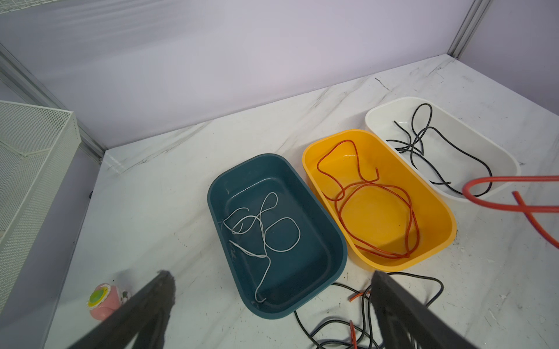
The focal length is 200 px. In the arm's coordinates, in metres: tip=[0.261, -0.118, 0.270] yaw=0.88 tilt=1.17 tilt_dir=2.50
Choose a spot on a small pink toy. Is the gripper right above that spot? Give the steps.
Small pink toy: at (107, 298)
Going straight down, the gripper lands at: (291, 328)
Error right in the picture ≈ -0.262 m
Error up in the picture ≈ 0.033 m
Picture right, in the arm's axes = (cos(yaw), sin(yaw)) = (cos(0.88), sin(0.88)) = (0.637, 0.771)
Picture up, in the arm's axes = (-sin(yaw), cos(yaw)) = (-0.771, 0.637)
Move = error right × picture right + error up × picture up = -0.262 × (0.637, 0.771) + 0.033 × (-0.771, 0.637) = (-0.192, -0.181) m
Goal = tip + move = (0.261, -0.118) + (-0.192, -0.181) = (0.069, -0.299) m
Length of the move = √((-0.192)² + (-0.181)²) = 0.264 m
Lined up (within 0.02 m)? 0.264 ≥ 0.02, so no
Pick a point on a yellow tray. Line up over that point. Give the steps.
Yellow tray: at (375, 213)
Going straight down, the gripper lands at: (291, 328)
Error right in the picture ≈ 0.167 m
Error up in the picture ≈ 0.156 m
Picture right, in the arm's axes = (cos(yaw), sin(yaw)) = (cos(0.88), sin(0.88)) = (0.637, 0.771)
Picture up, in the arm's axes = (-sin(yaw), cos(yaw)) = (-0.771, 0.637)
Move = error right × picture right + error up × picture up = 0.167 × (0.637, 0.771) + 0.156 × (-0.771, 0.637) = (-0.014, 0.228) m
Goal = tip + move = (0.261, -0.118) + (-0.014, 0.228) = (0.247, 0.110) m
Length of the move = √((-0.014)² + 0.228²) = 0.228 m
Lined up before the move (within 0.02 m)? 0.228 ≥ 0.02, so no
